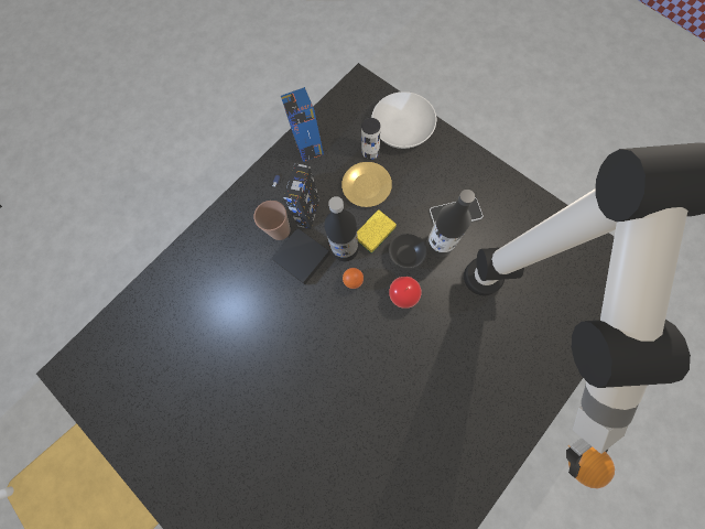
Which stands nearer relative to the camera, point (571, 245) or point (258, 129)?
point (571, 245)

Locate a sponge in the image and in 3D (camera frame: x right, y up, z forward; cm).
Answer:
(375, 230), at (6.3, 9.4, 102.5)

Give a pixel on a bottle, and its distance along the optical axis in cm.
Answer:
(342, 230), 83.6 cm

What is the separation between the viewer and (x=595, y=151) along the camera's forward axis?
1.950 metres

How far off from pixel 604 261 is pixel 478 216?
356 millimetres

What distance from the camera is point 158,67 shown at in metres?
2.234

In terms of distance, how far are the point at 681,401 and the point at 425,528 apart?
58.07 inches

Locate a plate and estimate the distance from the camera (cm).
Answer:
[367, 184], 109.3 cm

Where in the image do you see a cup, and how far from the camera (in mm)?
(272, 218), 1052 mm

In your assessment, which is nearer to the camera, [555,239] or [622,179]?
[622,179]

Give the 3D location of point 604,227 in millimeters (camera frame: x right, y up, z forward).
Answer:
(322, 47, 470)

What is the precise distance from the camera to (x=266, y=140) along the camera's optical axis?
2060 millimetres

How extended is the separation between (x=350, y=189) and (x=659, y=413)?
1.678 metres

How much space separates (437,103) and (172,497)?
2.108 meters

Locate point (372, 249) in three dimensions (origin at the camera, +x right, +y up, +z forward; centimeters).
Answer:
(5.6, 4.1, 101.4)

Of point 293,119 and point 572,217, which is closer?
point 572,217

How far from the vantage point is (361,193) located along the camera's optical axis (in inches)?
42.77

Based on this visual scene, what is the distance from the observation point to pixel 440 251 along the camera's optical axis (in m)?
0.987

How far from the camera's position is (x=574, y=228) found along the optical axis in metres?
0.514

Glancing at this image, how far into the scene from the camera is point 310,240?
1.027 m

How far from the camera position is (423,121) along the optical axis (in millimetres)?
1132
